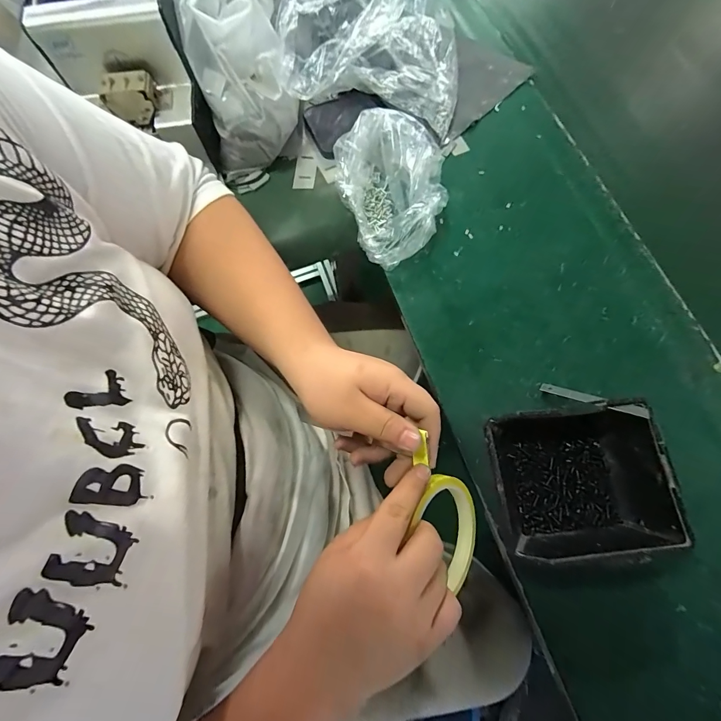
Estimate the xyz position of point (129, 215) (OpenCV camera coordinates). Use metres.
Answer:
(-0.170, -0.106, 0.270)

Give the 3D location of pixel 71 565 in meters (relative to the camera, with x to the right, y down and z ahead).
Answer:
(-0.129, 0.091, 0.165)

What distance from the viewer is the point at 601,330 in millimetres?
391

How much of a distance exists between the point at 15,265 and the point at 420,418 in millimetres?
248

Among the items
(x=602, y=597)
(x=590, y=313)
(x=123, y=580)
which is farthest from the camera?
(x=590, y=313)

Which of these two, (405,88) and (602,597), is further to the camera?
(405,88)

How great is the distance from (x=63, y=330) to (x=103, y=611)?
0.14 metres

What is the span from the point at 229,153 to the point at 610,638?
608 mm

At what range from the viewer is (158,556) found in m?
0.20

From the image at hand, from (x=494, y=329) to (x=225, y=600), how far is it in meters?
0.35

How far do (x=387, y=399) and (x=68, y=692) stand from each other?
215 mm

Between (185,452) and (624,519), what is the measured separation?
36.8 cm

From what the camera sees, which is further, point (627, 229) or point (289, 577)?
point (627, 229)

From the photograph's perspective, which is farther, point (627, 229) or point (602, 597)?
point (627, 229)

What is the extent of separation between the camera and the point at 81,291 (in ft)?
0.67

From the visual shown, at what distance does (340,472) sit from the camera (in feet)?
1.48

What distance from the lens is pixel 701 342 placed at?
0.38 meters

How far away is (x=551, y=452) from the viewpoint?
13.57 inches

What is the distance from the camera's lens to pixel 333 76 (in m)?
0.39

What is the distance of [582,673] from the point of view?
0.986ft

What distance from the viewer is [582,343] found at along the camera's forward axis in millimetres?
387

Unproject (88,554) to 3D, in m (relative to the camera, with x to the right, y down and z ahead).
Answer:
(-0.126, 0.089, 0.170)

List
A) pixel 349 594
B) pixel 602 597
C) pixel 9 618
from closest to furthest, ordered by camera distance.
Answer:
pixel 9 618 < pixel 349 594 < pixel 602 597
